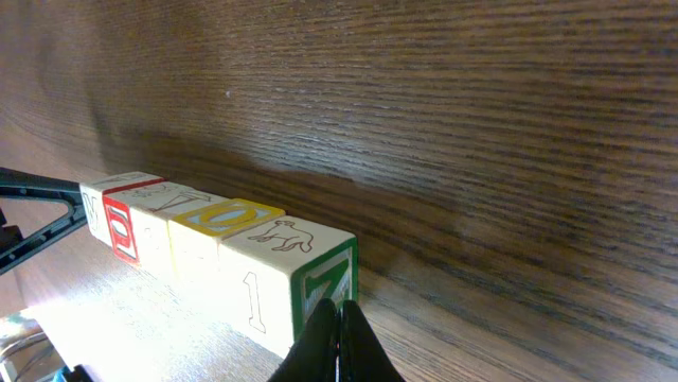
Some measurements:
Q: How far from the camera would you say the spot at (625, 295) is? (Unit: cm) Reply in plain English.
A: It's about 7 cm away.
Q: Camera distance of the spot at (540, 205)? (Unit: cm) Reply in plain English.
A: Its depth is about 7 cm.
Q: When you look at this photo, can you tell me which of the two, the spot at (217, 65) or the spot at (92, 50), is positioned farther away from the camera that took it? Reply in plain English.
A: the spot at (92, 50)
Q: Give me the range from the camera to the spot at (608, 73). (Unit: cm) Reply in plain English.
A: Looks like 6 cm.
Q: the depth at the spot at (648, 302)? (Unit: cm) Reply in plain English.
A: About 7 cm.
